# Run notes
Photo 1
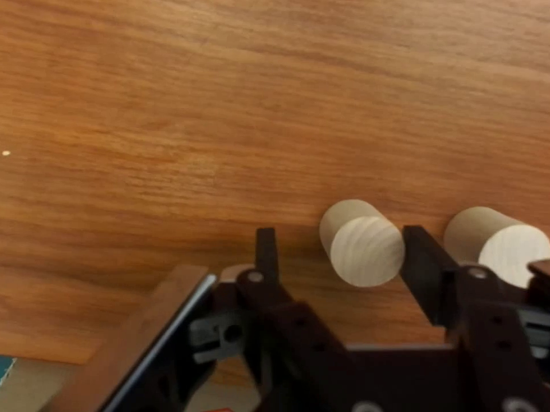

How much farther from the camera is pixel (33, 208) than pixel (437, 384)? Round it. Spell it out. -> Ten centimetres
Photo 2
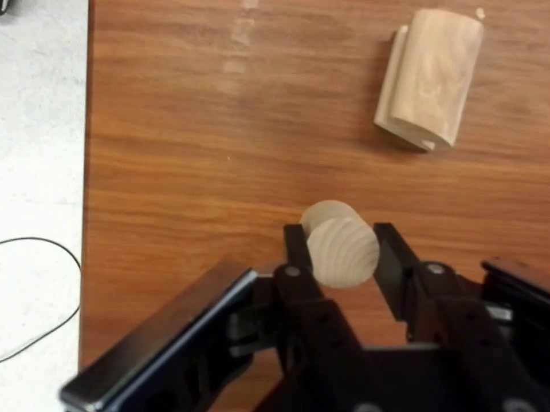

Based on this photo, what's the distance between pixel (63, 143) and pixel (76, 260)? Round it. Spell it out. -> Twenty-eight centimetres
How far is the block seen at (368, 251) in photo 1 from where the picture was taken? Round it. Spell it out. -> Sixteen centimetres
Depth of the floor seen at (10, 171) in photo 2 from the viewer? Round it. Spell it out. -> One hundred centimetres
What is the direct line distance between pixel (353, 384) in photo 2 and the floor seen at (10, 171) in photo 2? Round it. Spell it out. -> One hundred fourteen centimetres
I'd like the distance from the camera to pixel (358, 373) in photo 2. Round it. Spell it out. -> Eight centimetres
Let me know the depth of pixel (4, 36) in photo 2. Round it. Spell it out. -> Ninety-eight centimetres
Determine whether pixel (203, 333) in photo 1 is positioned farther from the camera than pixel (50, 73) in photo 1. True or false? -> False
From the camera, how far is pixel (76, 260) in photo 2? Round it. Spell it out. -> One hundred one centimetres
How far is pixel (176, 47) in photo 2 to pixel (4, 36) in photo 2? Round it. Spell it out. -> One hundred one centimetres
